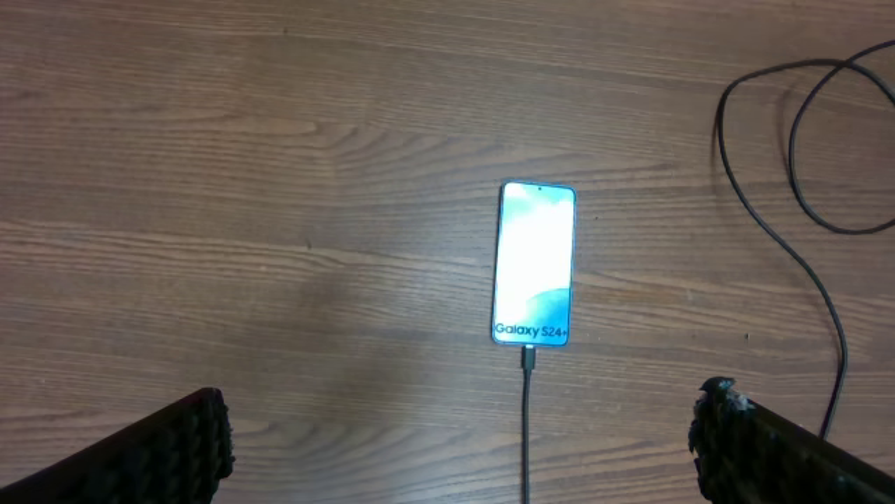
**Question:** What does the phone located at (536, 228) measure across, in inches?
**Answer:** 2.9

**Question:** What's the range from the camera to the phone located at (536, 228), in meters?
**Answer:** 0.448

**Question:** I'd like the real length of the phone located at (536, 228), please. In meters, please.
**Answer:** 0.157

